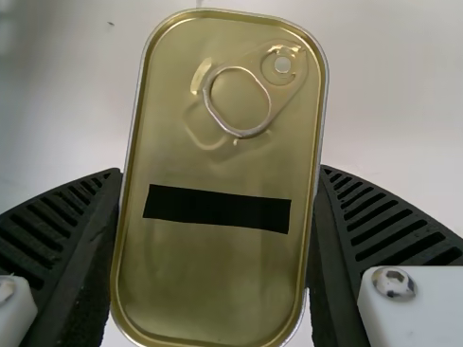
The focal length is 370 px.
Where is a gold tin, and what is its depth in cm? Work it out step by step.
Pixel: (225, 135)
Opposite edges: (125, 172), (313, 197)
Size in the image = √((313 − 125)² + (197 − 172)²) = 190 px
True size ≈ 5.8 cm
Distance from the camera = focal length × true size ÷ size in the image = 370 × 5.8 ÷ 190 = 11.3 cm
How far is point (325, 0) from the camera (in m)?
0.267
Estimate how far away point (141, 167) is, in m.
0.113
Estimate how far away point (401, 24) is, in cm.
27.5
